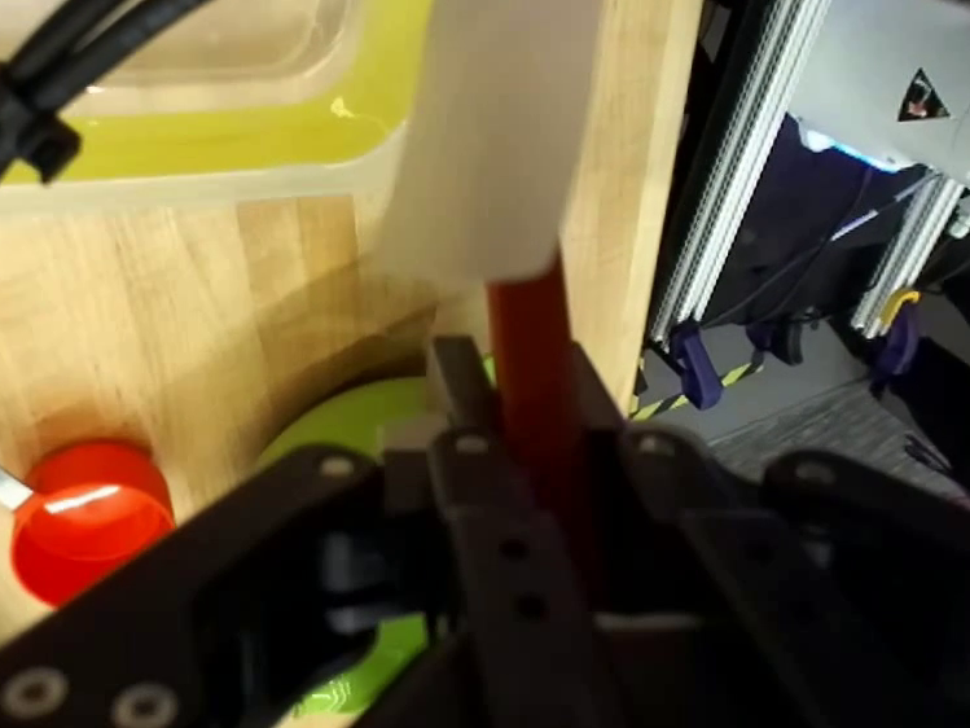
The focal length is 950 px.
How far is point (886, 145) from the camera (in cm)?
68.8
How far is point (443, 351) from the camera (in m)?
0.166
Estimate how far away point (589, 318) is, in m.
0.529
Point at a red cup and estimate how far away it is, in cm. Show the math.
Location: (92, 516)
Endpoints: (12, 560), (153, 463)
Span in the image = √((153 − 12)² + (560 − 463)²) = 171 px
True span ≈ 7.4 cm
Distance = focal length × true span / span in the image = 950 × 7.4 / 171 = 41.1 cm
